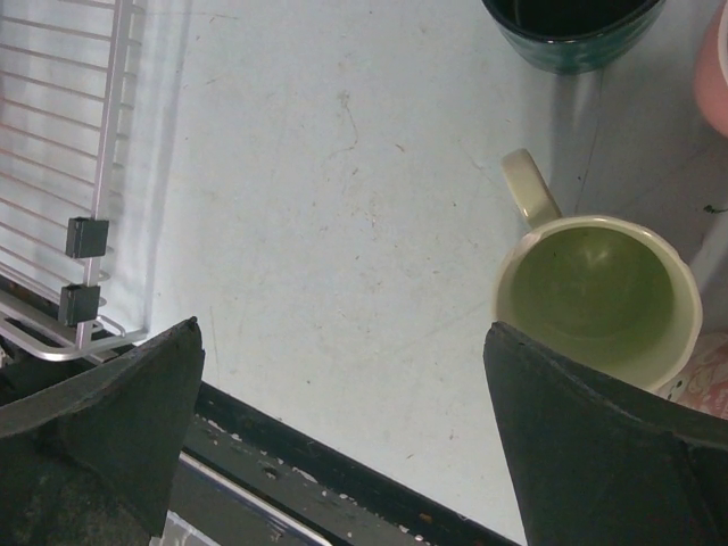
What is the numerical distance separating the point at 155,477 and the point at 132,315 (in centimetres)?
40.6

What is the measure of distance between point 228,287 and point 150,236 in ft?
0.319

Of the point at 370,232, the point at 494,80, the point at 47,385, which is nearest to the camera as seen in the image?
the point at 494,80

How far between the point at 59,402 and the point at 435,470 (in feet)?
1.071

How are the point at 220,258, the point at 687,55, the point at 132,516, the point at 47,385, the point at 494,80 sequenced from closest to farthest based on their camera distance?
the point at 132,516
the point at 687,55
the point at 494,80
the point at 220,258
the point at 47,385

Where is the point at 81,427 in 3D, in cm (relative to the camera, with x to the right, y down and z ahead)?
(-4.6, 2.5, 7.8)

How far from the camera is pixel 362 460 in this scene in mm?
390

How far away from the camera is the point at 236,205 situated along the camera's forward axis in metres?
0.404

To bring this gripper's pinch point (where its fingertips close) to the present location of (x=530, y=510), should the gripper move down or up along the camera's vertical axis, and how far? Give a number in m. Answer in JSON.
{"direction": "down", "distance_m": 0.037}

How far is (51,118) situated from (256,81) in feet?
0.825

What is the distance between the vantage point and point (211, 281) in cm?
42.6

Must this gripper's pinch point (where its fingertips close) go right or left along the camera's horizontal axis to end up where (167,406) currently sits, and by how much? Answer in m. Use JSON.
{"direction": "left", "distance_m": 0.040}

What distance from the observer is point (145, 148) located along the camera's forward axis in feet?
1.431

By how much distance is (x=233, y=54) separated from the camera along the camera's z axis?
384 mm

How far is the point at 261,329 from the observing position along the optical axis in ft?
1.352

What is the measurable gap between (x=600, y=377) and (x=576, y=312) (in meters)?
0.220

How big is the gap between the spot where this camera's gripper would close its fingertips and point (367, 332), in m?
0.224

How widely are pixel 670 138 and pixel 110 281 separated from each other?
1.562 ft

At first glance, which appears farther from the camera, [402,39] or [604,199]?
[402,39]

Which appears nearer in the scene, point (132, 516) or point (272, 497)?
point (132, 516)

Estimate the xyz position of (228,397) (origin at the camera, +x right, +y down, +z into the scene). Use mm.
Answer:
(-124, 113, 441)

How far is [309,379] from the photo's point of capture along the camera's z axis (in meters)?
0.399

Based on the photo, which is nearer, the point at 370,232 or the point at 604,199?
the point at 604,199

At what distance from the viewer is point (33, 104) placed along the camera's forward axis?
1.600ft

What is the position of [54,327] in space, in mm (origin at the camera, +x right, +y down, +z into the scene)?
(-339, 59, 521)

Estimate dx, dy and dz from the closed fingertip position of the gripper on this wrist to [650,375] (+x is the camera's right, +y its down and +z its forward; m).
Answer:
(0.136, 0.030, 0.075)

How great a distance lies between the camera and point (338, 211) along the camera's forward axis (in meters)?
0.367
